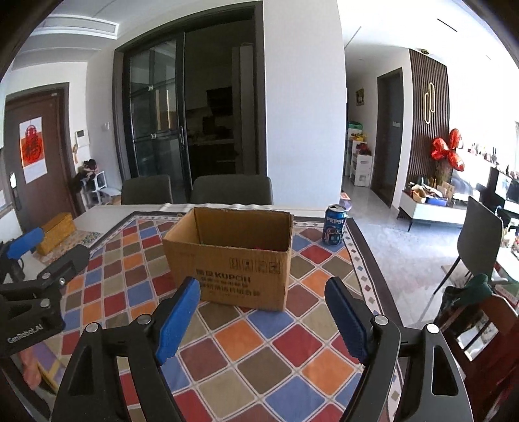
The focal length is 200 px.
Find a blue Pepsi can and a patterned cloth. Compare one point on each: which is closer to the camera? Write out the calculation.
Blue Pepsi can: pixel (336, 213), depth ~ 51.4 cm
Patterned cloth: pixel (242, 364), depth ~ 27.1 cm
Depths: 27.1 < 51.4
Closer: patterned cloth
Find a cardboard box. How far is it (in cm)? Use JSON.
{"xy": [236, 252], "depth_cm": 30.7}
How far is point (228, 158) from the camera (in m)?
3.38
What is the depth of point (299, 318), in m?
0.35
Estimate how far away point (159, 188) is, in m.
0.98
